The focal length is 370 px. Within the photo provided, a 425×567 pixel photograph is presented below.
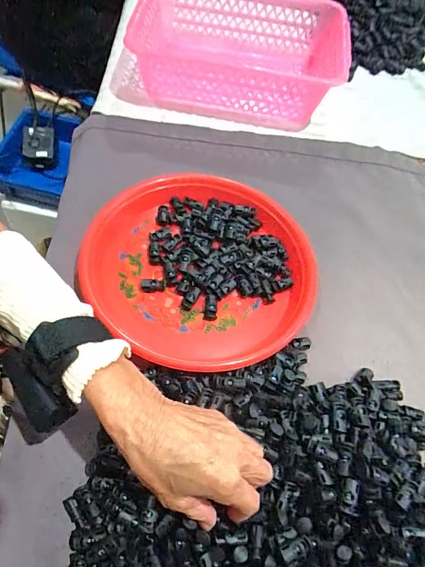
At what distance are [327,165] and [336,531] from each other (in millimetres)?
468

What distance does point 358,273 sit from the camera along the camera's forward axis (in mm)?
507

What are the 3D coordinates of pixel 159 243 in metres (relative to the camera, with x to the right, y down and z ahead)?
(-0.068, -0.040, 0.447)

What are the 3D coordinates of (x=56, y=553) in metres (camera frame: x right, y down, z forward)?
(-0.132, 0.229, 0.269)

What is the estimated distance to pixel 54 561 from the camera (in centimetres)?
26.6

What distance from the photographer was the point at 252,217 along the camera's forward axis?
491mm

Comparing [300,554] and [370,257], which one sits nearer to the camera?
[300,554]

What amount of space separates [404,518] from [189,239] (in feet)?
1.12

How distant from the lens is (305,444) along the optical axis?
31.1 cm

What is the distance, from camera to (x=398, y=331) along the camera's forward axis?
465mm

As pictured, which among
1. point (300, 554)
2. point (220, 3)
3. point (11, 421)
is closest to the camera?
point (300, 554)

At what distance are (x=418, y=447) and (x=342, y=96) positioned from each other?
0.54 m

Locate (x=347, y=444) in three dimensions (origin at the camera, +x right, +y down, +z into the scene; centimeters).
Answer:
(11.0, 14.0, 31.4)

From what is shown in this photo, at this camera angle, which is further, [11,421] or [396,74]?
[396,74]

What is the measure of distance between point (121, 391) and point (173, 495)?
0.08m

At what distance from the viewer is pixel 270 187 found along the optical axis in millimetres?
544

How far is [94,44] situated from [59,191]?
309mm

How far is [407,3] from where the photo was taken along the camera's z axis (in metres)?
0.80

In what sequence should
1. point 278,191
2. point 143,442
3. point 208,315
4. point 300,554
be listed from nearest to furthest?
point 143,442 → point 300,554 → point 208,315 → point 278,191

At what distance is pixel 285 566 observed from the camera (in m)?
0.26

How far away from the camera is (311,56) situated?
70.4 cm

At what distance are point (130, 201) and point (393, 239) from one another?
34.1cm

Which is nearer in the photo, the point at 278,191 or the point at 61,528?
the point at 61,528
